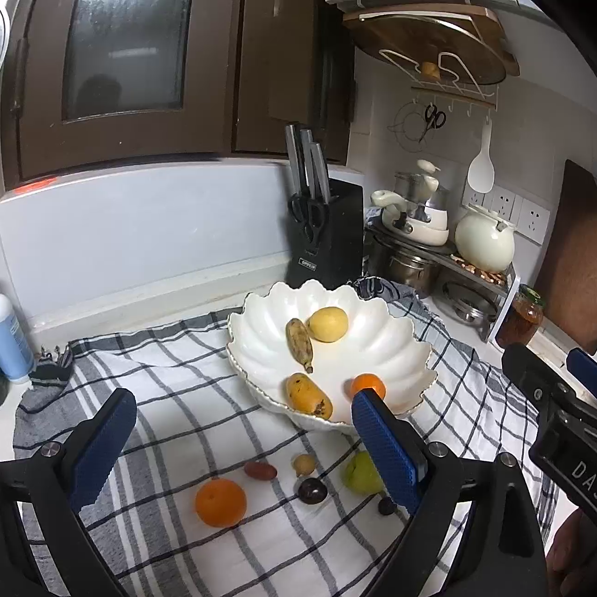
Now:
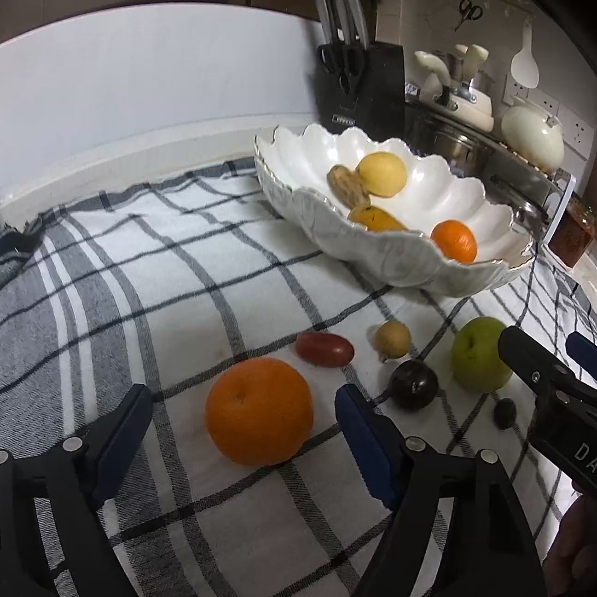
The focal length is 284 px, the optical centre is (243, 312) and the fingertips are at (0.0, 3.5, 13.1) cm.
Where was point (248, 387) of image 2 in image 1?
[214, 493]
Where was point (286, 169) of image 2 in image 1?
[252, 329]
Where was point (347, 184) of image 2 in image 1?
[296, 343]
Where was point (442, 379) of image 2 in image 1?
[336, 486]
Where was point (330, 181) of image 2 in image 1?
[287, 334]
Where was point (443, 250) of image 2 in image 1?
[352, 402]
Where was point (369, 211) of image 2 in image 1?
[298, 383]
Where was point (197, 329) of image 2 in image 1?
[189, 455]
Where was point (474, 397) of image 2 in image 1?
[361, 497]
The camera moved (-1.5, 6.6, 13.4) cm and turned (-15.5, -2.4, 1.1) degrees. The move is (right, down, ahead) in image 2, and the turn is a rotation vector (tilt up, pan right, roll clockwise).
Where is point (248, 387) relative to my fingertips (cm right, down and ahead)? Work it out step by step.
In image 1: (214, 493)
Lens distortion: too large to triangulate
Depth: about 11.0 cm
Right of the camera = (x - centre x) * depth / focal length = (248 - 243) * 11.0 / 284 = 0.2 cm
Down from the camera = (y - centre y) * depth / focal length = (387 - 312) * 11.0 / 284 = 2.9 cm
Offset = (right, down, depth) - fingertips = (0.2, 2.9, 11.0) - (0.0, 3.5, 13.1) = (0.2, -0.6, -2.1) cm
Is that point where the fingertips would close? maybe
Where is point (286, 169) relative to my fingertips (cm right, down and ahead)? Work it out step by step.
In image 1: (252, 329)
Lens distortion: too large to triangulate
Depth: about 26.9 cm
Right of the camera: about 4.5 cm
Down from the camera: about -15.0 cm
Offset = (right, down, depth) - fingertips = (4.5, -15.0, 26.9) - (0.0, 3.5, 13.1) = (4.5, -18.5, 13.8) cm
Is that point where the fingertips would close? no
